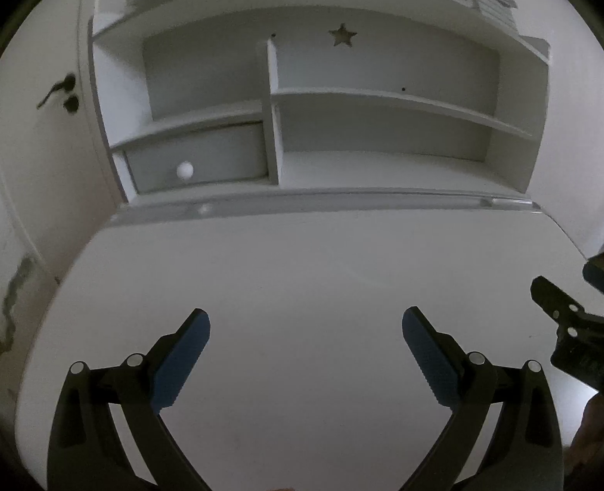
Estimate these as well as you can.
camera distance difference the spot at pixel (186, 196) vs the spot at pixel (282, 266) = 10 cm
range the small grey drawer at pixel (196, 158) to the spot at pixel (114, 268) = 18 cm
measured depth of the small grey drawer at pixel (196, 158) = 29 cm
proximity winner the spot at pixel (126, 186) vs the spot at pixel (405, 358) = The spot at pixel (405, 358)
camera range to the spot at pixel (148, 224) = 26 cm
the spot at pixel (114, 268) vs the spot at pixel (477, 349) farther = The spot at pixel (114, 268)
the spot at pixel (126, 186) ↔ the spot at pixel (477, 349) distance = 47 cm
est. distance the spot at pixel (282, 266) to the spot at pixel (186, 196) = 19 cm
